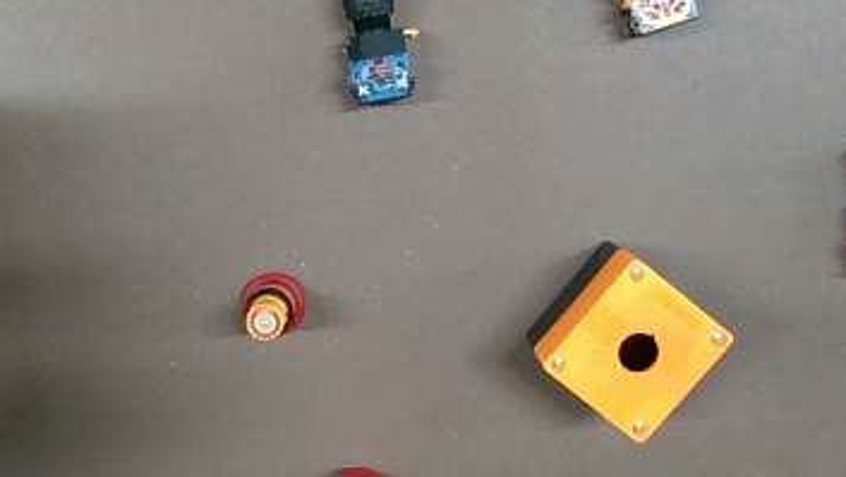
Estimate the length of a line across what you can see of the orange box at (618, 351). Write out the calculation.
Real size ≈ 7.7 cm
Edges: (581, 397), (672, 286)
Apparent size = √((672 − 581)² + (397 − 286)²) = 144 px
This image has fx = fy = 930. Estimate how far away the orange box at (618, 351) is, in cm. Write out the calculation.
Depth = focal length × real size / apparent size = 930 × 7.7 / 144 = 49.7 cm
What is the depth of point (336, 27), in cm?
53.7
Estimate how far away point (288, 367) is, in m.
0.567
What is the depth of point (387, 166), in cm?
54.8
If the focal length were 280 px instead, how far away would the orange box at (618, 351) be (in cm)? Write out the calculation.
Depth = focal length × real size / apparent size = 280 × 7.7 / 144 = 15.0 cm
